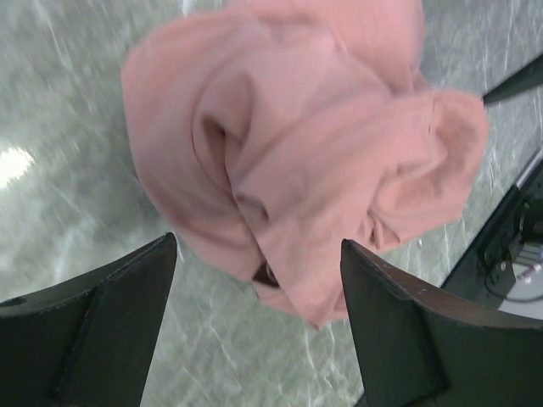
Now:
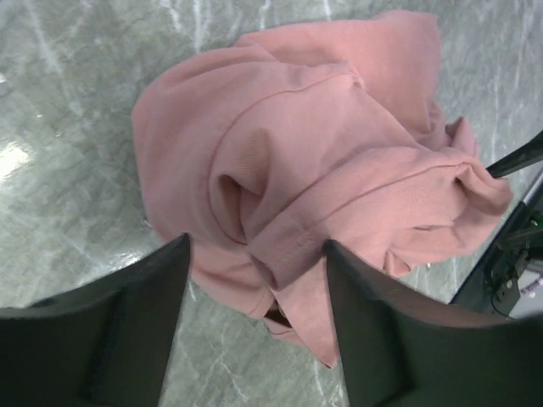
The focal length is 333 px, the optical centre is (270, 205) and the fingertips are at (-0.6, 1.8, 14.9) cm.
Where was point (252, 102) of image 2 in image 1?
[236, 53]
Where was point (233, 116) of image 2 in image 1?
[218, 65]
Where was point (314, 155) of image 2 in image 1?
[296, 98]
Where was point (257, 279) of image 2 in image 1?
[244, 237]
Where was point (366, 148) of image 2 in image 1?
[348, 95]
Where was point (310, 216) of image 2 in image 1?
[292, 153]
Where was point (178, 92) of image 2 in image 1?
[166, 49]
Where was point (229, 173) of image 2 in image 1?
[212, 113]
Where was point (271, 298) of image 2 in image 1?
[259, 257]
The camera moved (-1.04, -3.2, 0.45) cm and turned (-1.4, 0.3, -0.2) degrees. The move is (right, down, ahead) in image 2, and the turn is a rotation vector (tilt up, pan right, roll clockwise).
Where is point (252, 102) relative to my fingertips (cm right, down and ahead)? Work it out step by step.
Match in image 1: (236, 53)
Lens distortion: small
Without the rotation = (236, 53) rotated by (1.4, -0.3, 0.2) degrees = (234, 43)
Parallax in y = 43 - 102 = -59 px
Pixels from centre = 43 - 205 = -162 px
Depth = (focal length * move down - pixels from centre * move ahead) / parallax = (333 * (-3.2) - (-162) * 0.45) / (-59) = (-1065.6 - (-72.9)) / (-59) = -992.7 / (-59) = 16.8 cm
Right of the camera = (x - centre x) * depth / focal length = (252 - 270) * 16.8 / 333 = -0.9 cm
Down from the camera = (y - centre y) * depth / focal length = (102 - 205) * 16.8 / 333 = -5.2 cm
From the fingertips = (right, down, depth) - fingertips = (-0.9, -5.2, 16.8) - (-0.6, 1.8, 14.9) = (-0.3, -7.0, 1.9) cm
Between the fingers? no
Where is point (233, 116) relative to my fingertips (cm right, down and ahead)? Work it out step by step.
Match in image 1: (218, 65)
Lens distortion: small
Without the rotation = (218, 65) rotated by (1.4, -0.3, 0.2) degrees = (216, 55)
Parallax in y = 55 - 116 = -61 px
Pixels from centre = 55 - 205 = -150 px
Depth = (focal length * move down - pixels from centre * move ahead) / parallax = (333 * (-3.2) - (-150) * 0.45) / (-61) = (-1065.6 - (-67.5)) / (-61) = -998.1 / (-61) = 16.4 cm
Right of the camera = (x - centre x) * depth / focal length = (233 - 270) * 16.4 / 333 = -1.8 cm
Down from the camera = (y - centre y) * depth / focal length = (116 - 205) * 16.4 / 333 = -4.4 cm
From the fingertips = (right, down, depth) - fingertips = (-1.8, -4.4, 16.4) - (-0.6, 1.8, 14.9) = (-1.2, -6.2, 1.5) cm
Between the fingers? no
